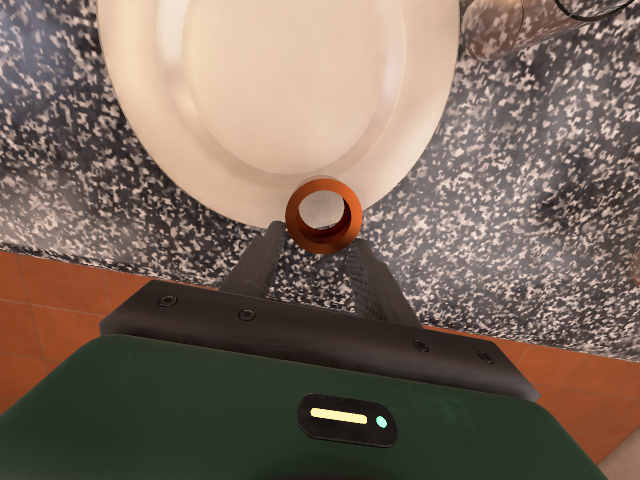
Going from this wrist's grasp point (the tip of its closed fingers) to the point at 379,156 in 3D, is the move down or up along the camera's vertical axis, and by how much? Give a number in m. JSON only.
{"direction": "up", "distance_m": 0.080}

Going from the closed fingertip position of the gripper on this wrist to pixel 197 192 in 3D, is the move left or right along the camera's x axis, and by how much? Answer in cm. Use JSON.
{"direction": "left", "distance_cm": 11.5}

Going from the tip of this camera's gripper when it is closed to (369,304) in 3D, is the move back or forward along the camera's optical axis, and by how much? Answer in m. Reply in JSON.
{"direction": "back", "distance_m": 0.065}

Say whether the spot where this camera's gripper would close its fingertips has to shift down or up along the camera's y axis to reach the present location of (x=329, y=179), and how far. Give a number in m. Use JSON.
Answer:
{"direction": "up", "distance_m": 0.045}

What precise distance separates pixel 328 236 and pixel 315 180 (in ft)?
0.22

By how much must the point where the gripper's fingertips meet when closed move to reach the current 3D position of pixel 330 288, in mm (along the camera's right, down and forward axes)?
(15, 55, 108)

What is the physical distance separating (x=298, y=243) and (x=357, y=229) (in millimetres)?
45

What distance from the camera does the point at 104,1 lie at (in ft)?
0.59

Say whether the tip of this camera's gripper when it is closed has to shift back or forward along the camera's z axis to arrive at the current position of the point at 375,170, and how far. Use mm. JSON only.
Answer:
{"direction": "forward", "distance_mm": 42}

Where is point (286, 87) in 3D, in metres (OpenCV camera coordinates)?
(-0.029, -0.133, 0.211)

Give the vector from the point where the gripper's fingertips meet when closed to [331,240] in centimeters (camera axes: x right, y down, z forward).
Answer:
(1.2, -0.3, 2.5)

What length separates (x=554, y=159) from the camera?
24.2 cm

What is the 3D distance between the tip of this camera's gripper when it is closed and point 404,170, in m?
0.11

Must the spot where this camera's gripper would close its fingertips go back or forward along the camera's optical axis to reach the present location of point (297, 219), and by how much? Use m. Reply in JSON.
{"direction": "forward", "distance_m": 0.030}

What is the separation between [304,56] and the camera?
0.20m

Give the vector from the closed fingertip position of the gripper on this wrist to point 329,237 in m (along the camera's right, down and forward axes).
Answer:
(0.011, -0.006, 0.035)

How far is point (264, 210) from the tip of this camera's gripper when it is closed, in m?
0.08

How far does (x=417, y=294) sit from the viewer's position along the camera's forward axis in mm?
299

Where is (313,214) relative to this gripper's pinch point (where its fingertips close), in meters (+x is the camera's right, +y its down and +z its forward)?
(-0.005, -0.029, 0.056)

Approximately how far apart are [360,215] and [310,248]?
0.04 m
